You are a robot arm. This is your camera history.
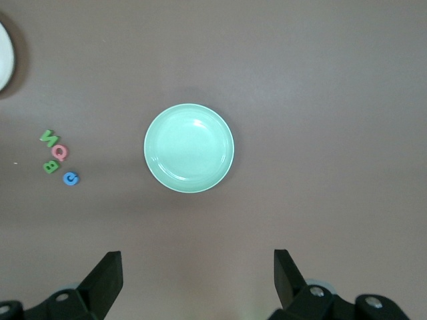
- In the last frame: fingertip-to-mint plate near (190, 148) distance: 438 mm
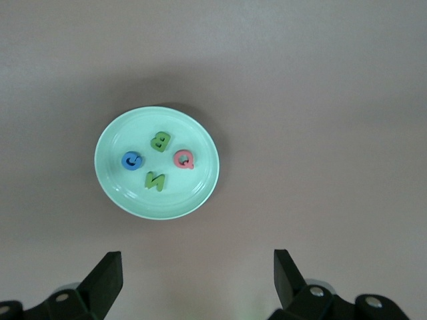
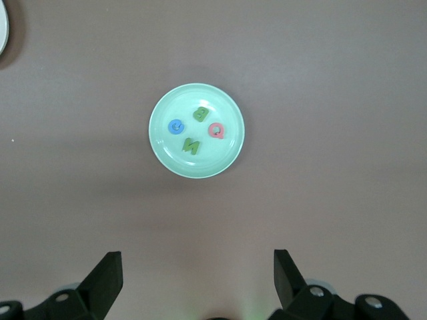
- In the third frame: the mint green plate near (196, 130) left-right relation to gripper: Left
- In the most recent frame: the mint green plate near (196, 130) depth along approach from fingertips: 406 mm
